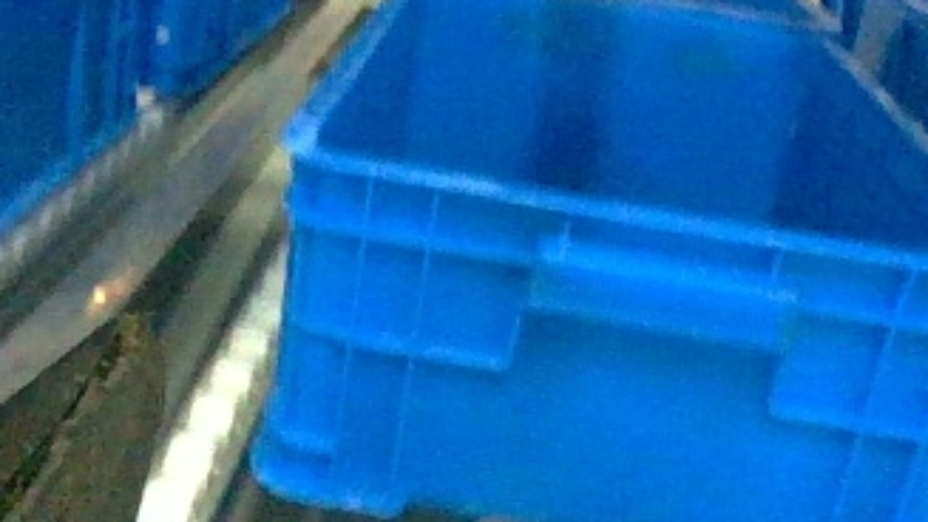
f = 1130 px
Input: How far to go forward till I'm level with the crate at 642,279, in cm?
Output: 25.7
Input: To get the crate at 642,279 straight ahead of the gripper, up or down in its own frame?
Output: down
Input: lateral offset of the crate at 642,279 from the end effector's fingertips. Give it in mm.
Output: right: 45
